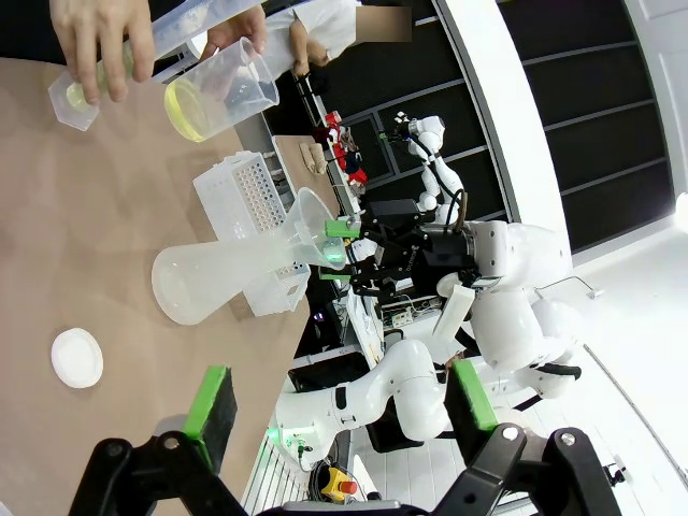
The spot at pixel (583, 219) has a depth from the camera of 13.6 feet.
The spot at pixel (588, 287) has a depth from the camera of 12.5 feet.
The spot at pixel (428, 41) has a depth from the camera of 12.5 feet.
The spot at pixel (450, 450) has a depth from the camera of 9.2 feet.
